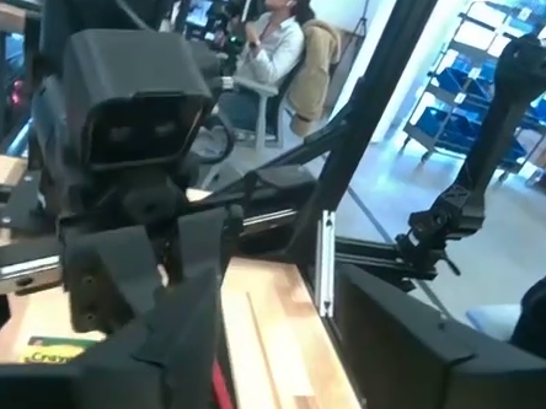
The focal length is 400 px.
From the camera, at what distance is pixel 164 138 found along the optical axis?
0.165m

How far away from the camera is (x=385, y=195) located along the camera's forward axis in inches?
134.78

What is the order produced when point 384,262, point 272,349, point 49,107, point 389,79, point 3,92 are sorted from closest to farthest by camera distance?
point 49,107 < point 272,349 < point 389,79 < point 384,262 < point 3,92

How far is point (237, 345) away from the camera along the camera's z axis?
1.509ft

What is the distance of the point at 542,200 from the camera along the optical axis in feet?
17.501

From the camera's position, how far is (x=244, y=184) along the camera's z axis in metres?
0.208

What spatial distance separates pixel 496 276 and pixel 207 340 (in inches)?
129.57

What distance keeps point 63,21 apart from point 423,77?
487.0 cm

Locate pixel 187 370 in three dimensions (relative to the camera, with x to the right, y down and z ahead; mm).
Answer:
(-14, 27, 64)

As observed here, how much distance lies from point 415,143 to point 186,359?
511.1cm

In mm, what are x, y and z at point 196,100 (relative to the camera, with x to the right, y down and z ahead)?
(-30, -41, 154)

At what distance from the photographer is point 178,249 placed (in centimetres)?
16.3

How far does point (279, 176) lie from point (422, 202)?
3654mm

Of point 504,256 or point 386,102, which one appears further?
point 504,256

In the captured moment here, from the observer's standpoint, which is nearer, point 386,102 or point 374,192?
point 386,102

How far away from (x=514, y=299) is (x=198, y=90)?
3.107 m

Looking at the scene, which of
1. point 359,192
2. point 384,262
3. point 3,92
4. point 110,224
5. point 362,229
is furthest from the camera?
point 359,192

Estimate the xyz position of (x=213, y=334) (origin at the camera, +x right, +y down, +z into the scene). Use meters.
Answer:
(-0.013, 0.029, 0.086)

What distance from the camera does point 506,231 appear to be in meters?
3.847

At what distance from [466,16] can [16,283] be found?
16.579 ft

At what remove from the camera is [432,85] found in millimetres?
4477

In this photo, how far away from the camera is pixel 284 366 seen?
1.501 feet
